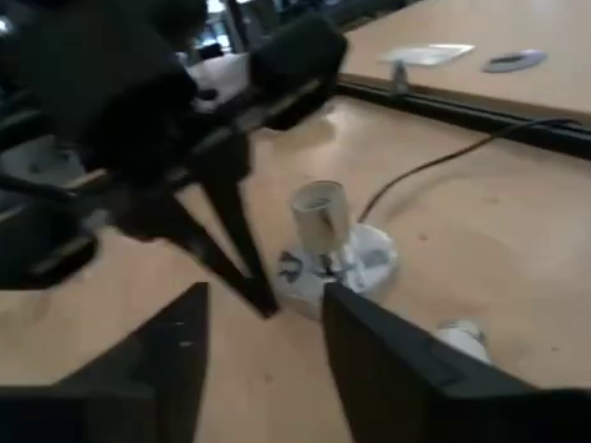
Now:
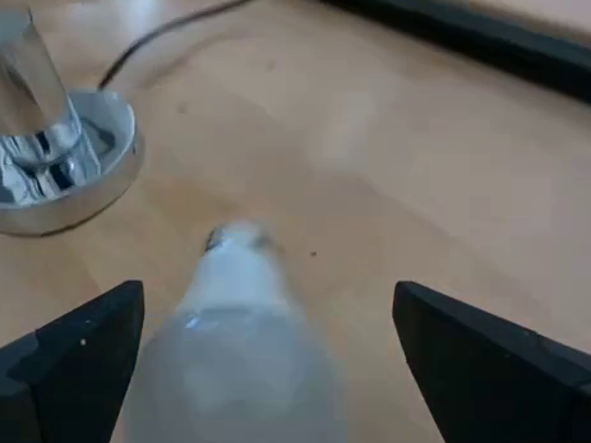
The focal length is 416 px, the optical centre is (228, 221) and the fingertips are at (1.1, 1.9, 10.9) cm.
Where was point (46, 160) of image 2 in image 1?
[333, 270]
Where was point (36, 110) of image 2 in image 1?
[334, 240]
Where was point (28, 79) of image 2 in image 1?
[336, 224]
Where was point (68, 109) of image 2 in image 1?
[349, 236]
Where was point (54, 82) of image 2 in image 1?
[345, 223]
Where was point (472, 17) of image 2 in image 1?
out of view
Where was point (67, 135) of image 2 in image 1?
[349, 255]
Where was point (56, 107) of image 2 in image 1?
[344, 237]
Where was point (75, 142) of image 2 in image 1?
[353, 259]
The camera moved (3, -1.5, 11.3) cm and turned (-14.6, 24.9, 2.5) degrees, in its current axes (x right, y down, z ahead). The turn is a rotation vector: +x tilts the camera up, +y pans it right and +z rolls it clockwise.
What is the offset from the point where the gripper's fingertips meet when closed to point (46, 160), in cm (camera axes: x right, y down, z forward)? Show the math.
Same point in image 1: (333, 270)
Lens distortion: small
Corrected for the turn = (333, 270) rotated by (14.6, -24.9, -2.5) degrees = (148, 161)
Parallax in x = 148 − 46 = 102 px
Pixels from centre = 148 − 228 = -80 px
Depth = (focal length × move right − pixels from centre × move ahead) ÷ parallax = (416 × 3 − (-80) × 11.3) ÷ 102 = (1248 − (-904)) ÷ 102 = 2152 ÷ 102 = 21.1 cm
Right of the camera = (x − centre x) × depth ÷ focal length = (46 − 228) × 21.1 ÷ 416 = -9.2 cm
Down from the camera = (y − centre y) × depth ÷ focal length = (160 − 221) × 21.1 ÷ 416 = -3.1 cm
Offset = (right, down, depth) − fingertips = (-9.2, -3.1, 21.1) − (1.1, 1.9, 10.9) = (-10.3, -5.0, 10.2) cm
Would the fingertips close on that exact spot? no
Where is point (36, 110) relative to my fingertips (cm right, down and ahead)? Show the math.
Same point in image 1: (334, 240)
Lens distortion: small
Corrected for the turn = (334, 240) rotated by (14.6, -24.9, -2.5) degrees = (148, 131)
Parallax in x = 148 − 36 = 112 px
Pixels from centre = 148 − 228 = -80 px
Depth = (focal length × move right − pixels from centre × move ahead) ÷ parallax = (416 × 3 − (-80) × 11.3) ÷ 112 = (1248 − (-904)) ÷ 112 = 2152 ÷ 112 = 19.2 cm
Right of the camera ≈ -9.0 cm
Down from the camera ≈ -5.2 cm
Offset = (right, down, depth) − fingertips = (-9.0, -5.2, 19.2) − (1.1, 1.9, 10.9) = (-10.1, -7.1, 8.3) cm
Would the fingertips close on that exact spot? no
